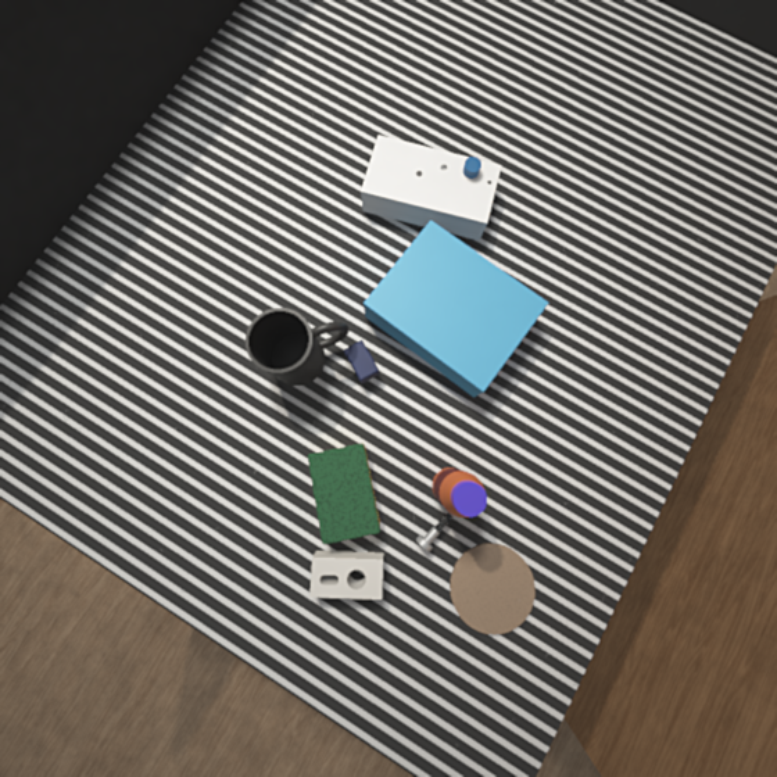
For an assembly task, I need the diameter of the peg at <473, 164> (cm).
2.0 centimetres
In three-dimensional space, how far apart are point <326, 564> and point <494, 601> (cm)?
18.8 centimetres
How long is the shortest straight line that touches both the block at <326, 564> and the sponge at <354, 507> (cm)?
1.4 centimetres
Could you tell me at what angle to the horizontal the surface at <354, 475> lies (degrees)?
0 deg
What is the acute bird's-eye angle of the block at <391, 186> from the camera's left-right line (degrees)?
15 deg
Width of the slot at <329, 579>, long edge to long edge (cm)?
1.0 centimetres
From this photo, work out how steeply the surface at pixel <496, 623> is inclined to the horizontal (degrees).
0 deg
